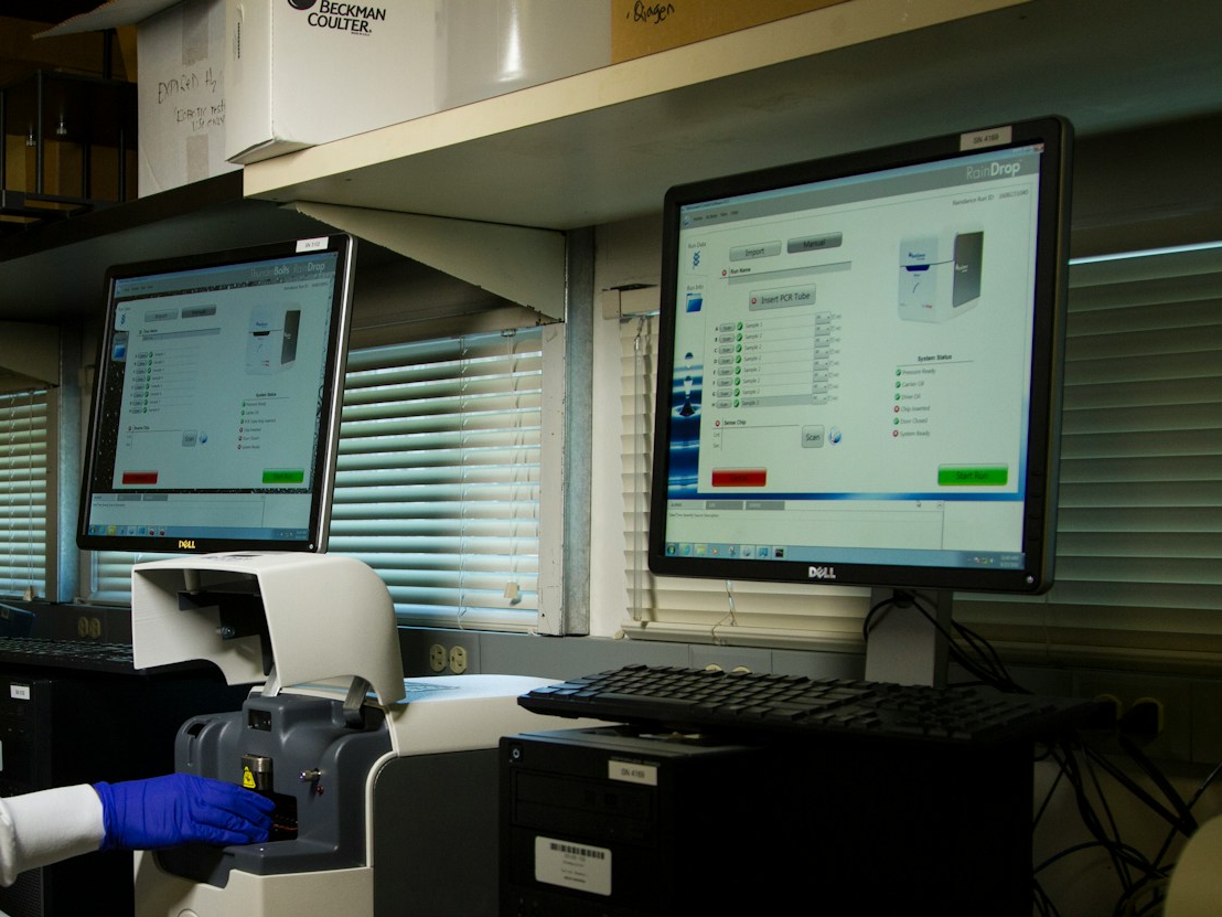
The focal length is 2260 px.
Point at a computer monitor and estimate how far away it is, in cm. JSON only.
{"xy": [867, 365], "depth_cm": 184.8}
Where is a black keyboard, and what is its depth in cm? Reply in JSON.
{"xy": [807, 708], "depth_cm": 168.6}
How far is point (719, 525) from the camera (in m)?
1.961
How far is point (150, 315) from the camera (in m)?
2.452
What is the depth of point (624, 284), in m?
2.350
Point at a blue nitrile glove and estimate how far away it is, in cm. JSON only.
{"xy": [181, 812], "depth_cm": 198.4}
